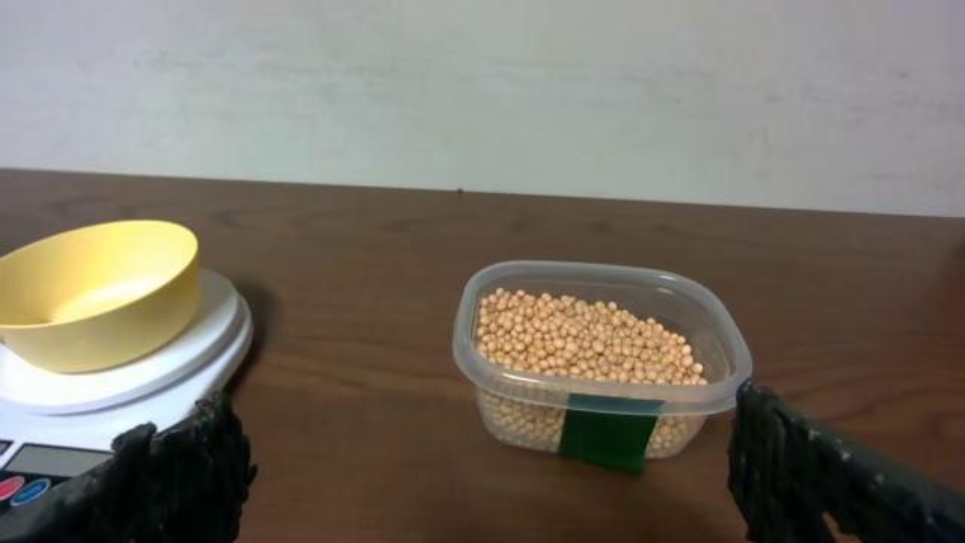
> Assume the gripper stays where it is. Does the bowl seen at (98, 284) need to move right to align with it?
Yes.
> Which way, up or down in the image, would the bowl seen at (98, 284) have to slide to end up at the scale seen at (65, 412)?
Down.
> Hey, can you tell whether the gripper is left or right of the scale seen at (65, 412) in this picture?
Right.
